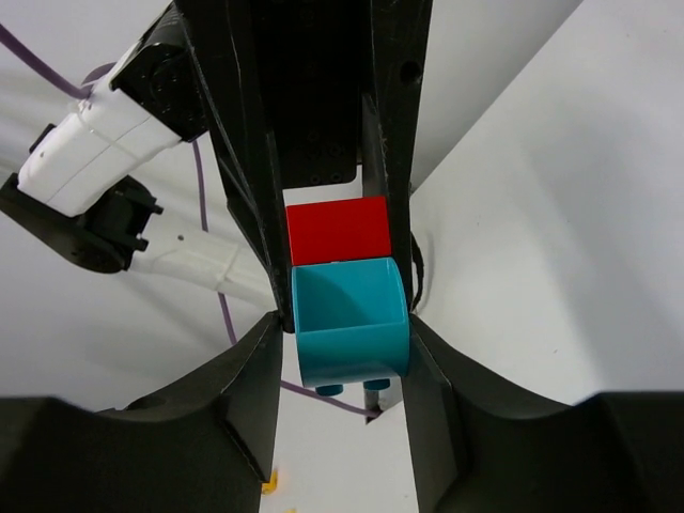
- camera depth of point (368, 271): 130 mm
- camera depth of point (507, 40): 638 mm
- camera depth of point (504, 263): 471 mm
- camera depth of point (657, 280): 321 mm
